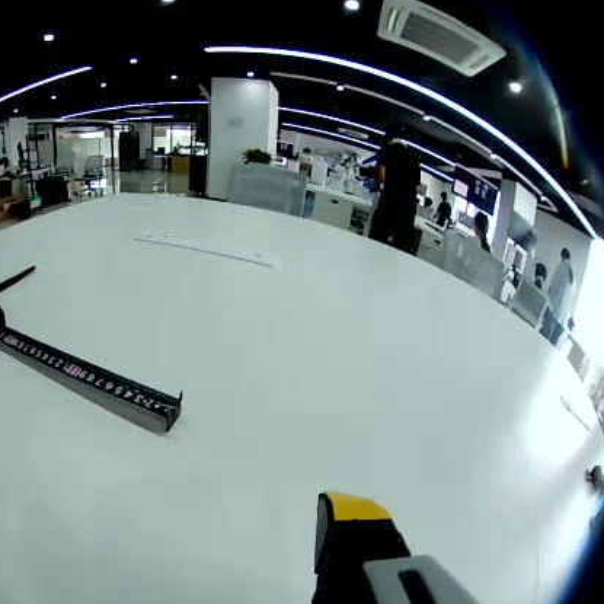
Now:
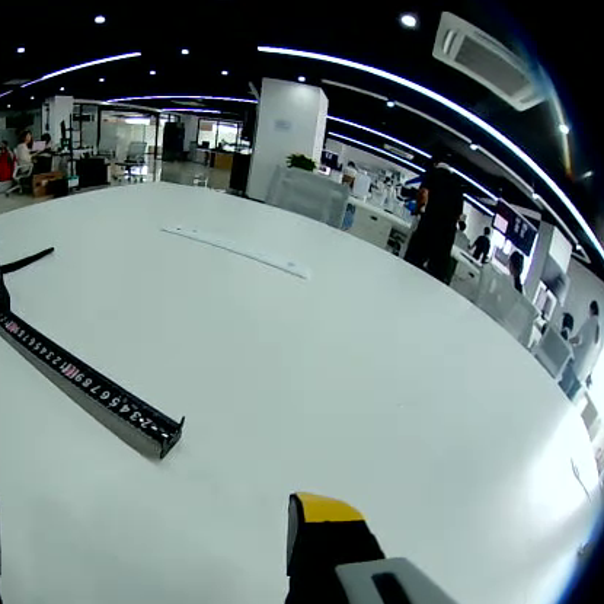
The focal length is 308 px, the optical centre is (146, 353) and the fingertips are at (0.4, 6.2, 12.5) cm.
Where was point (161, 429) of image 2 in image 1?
[163, 405]
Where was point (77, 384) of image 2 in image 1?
[82, 381]
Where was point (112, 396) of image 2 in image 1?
[115, 386]
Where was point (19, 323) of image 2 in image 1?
[18, 336]
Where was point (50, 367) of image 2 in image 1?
[54, 370]
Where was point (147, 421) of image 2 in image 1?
[150, 401]
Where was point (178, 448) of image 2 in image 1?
[181, 420]
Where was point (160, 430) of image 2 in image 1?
[163, 406]
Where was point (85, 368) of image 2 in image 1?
[86, 366]
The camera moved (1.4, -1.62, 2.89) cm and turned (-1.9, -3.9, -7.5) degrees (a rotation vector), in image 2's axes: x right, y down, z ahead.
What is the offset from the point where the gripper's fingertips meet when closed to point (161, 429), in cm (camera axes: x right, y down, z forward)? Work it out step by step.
In image 1: (163, 405)
Lens distortion: small
With the camera's turn undone = (163, 405) rotated by (1.9, 3.9, 7.5) degrees = (178, 398)
Disparity in y = 398 - 429 = -31 px
Pixels from centre = 398 - 353 = 45 px
Depth = (focal length · move down - pixels from centre · move ahead) / disparity = (308 · (-1.62) - 45 · 2.89) / (-31) = (-498.96 - 130.05) / (-31) = -629.01 / (-31) = 20.3 cm
Right of the camera = (x - centre x) · depth / focal length = (161 - 146) · 20.3 / 308 = 1.0 cm
Down from the camera = (y - centre y) · depth / focal length = (429 - 353) · 20.3 / 308 = 5.0 cm
From the fingertips = (right, down, depth) - fingertips = (1.0, 5.0, 20.3) - (0.4, 6.2, 12.5) = (0.6, -1.2, 7.8) cm
Between the fingers? no
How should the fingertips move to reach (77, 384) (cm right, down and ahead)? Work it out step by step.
In image 1: (82, 381)
Lens distortion: small
With the camera's turn undone = (82, 381) rotated by (1.9, 3.9, 7.5) degrees = (101, 363)
Disparity in x = 101 - 77 = 24 px
Pixels from centre = 101 - 146 = -45 px
Depth = (focal length · move right - pixels from centre · move ahead) / disparity = (308 · 1.4 - (-45) · 2.89) / 24 = (431.2 - (-130.05)) / 24 = 561.25 / 24 = 23.4 cm
Right of the camera ≈ -5.4 cm
Down from the camera ≈ 2.4 cm
From the fingertips = (right, down, depth) - fingertips = (-5.4, 2.4, 23.4) - (0.4, 6.2, 12.5) = (-5.8, -3.8, 10.9) cm
Between the fingers? no
